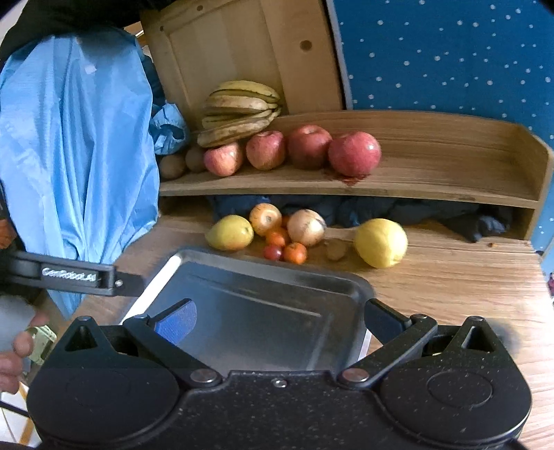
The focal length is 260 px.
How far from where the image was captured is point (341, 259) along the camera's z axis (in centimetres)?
31.5

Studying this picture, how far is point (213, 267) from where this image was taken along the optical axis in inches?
13.80

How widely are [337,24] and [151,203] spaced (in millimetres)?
444

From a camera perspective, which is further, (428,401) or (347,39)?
(347,39)

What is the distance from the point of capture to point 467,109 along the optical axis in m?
0.273

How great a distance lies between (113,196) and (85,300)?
0.200m

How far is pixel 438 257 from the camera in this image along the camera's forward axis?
0.904 feet

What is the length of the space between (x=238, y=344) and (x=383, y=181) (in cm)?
26.0

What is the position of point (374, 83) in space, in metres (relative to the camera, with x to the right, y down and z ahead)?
(0.135, -0.221, 0.305)

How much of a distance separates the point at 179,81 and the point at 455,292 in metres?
0.560

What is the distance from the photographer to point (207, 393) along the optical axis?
4.9 centimetres

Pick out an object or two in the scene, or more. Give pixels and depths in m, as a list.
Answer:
- wooden shelf (450,179): 0.276 m
- wooden table (450,277): 0.249 m
- light blue garment (76,155): 0.323 m
- dark blue cloth (381,207): 0.326 m
- yellow pear (229,232): 0.343 m
- lemon (381,242): 0.260 m

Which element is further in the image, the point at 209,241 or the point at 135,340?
the point at 209,241

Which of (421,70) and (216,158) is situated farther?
(216,158)

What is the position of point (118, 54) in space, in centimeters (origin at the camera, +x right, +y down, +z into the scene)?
(-31.3, -35.8, 33.2)

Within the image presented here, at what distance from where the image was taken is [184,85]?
416 mm

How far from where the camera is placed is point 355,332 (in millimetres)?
230

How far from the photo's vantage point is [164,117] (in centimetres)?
40.9
